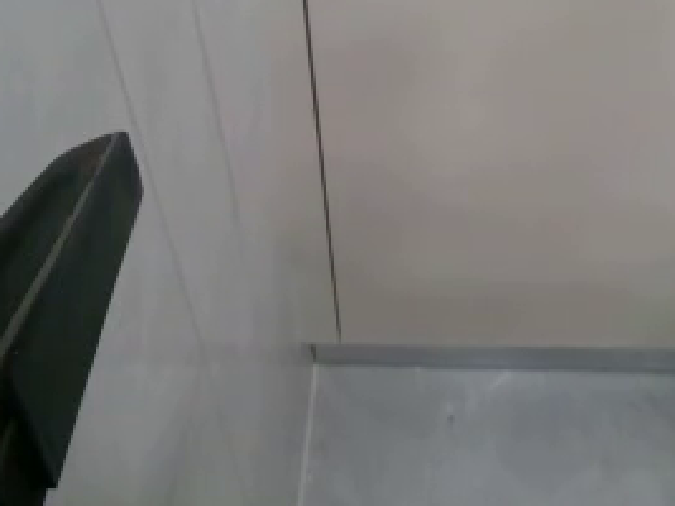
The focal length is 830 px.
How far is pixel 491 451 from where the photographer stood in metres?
0.73

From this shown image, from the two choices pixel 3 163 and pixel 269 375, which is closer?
pixel 3 163

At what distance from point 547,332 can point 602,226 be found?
13.2 centimetres

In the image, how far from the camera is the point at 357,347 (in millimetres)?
765

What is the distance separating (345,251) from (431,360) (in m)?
0.21

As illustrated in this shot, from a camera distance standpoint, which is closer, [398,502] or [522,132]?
[522,132]

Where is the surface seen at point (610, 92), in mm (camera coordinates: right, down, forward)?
(171, -101, 505)

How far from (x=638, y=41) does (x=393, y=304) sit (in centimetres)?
29.2

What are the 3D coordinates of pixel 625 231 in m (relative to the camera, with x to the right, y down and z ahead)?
(0.212, -0.016, 0.598)

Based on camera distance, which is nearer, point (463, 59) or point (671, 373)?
point (463, 59)

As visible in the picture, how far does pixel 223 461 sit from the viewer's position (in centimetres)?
45.5

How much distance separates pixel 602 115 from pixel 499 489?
0.35 m

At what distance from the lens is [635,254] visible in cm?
61.7

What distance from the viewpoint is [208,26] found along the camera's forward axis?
36.6cm

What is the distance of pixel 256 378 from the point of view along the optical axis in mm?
524

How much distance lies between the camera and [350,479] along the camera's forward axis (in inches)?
28.37

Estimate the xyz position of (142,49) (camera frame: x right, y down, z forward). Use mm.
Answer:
(-67, -70, 284)

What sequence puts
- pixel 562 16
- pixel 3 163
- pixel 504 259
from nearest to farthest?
pixel 3 163 < pixel 562 16 < pixel 504 259

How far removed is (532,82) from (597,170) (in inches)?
3.73

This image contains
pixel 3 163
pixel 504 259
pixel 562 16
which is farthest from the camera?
pixel 504 259

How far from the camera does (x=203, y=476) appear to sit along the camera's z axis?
41.7 centimetres

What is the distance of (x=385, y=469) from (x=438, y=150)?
31.2 centimetres

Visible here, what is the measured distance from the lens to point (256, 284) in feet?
1.67
